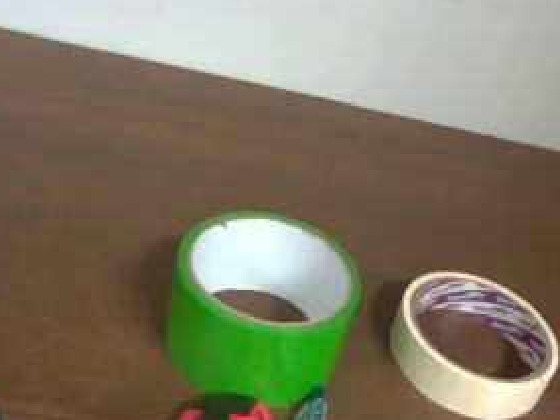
What's the distance from my viewpoint to the white tape?
331mm

Measured side to side, is the white tape larger than 50mm? (yes/no)
yes

